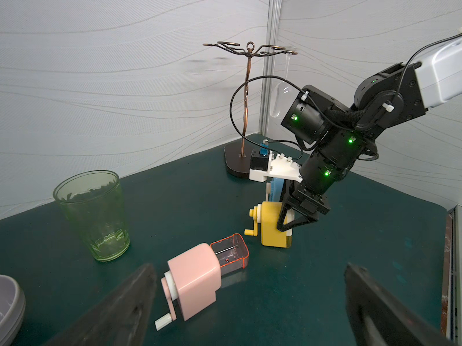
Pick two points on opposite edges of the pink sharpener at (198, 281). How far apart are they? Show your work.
True size ≈ 8.2 cm
Opposite edges: (183, 253), (210, 303)
Size in pixels = sqrt((210 - 183)^2 + (303 - 253)^2) = 57 px
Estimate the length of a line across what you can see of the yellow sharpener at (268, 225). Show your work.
True size ≈ 8.6 cm
Opposite edges: (267, 245), (271, 201)
Size in pixels = sqrt((271 - 267)^2 + (245 - 201)^2) = 44 px
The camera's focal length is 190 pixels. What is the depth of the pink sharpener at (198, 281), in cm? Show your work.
Distance from the camera = focal length * true size / size in pixels = 190 * 8.2 / 57 = 27.3 cm
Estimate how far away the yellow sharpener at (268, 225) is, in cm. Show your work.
Distance from the camera = focal length * true size / size in pixels = 190 * 8.6 / 44 = 37.1 cm
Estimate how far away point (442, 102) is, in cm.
21.8
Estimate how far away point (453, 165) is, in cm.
53.8
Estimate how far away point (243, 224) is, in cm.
43.9
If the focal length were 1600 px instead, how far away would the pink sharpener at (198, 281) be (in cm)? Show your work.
Distance from the camera = focal length * true size / size in pixels = 1600 * 8.2 / 57 = 230.2 cm
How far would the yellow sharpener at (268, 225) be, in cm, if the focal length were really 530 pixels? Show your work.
Distance from the camera = focal length * true size / size in pixels = 530 * 8.6 / 44 = 103.6 cm
